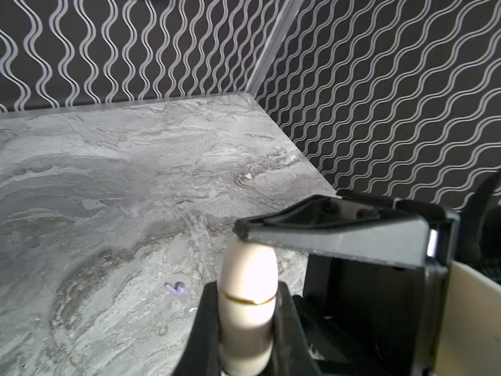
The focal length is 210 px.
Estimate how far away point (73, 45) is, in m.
0.420
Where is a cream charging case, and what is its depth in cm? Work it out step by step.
Location: (247, 312)
Edge pixels: (218, 306), (274, 308)
Apparent size = √((274 − 218)² + (308 − 306)²) = 56 px
True size ≈ 1.9 cm
Distance from the camera = focal length × true size / apparent size = 210 × 1.9 / 56 = 7.1 cm
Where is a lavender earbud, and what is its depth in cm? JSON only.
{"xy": [178, 289], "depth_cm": 35.5}
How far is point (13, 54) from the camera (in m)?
0.373
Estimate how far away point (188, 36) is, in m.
0.570
